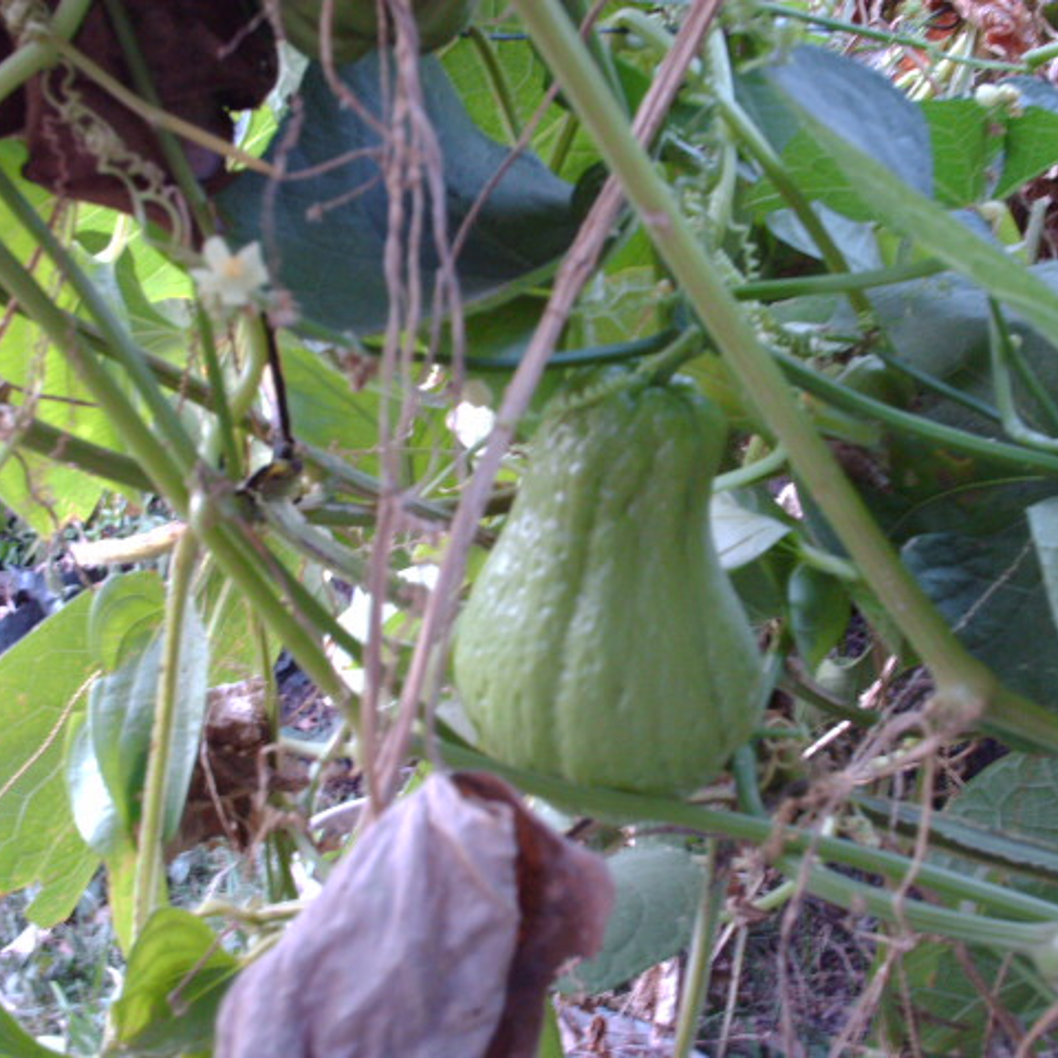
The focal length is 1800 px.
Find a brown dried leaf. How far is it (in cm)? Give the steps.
Location: (236, 772)
Edge pixels: (225, 838), (254, 679)
Size in the image = √((254 - 225)² + (838 - 679)²) = 162 px
Real size ≈ 7.0 cm
Depth = focal length × real size / size in the image = 1800 × 7.0 / 162 = 77.8 cm
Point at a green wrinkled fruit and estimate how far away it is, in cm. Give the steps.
Location: (613, 605)
Edge pixels: (600, 785), (622, 380)
Size in the image = √((622 - 600)² + (785 - 380)²) = 406 px
Real size ≈ 12.4 cm
Depth = focal length × real size / size in the image = 1800 × 12.4 / 406 = 55.0 cm
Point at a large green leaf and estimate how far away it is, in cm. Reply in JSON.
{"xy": [970, 254], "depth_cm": 48.3}
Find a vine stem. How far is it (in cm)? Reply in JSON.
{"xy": [878, 860], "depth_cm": 58.2}
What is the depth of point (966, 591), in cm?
69.4
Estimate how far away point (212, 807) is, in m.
0.79
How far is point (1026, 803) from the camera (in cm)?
77.0
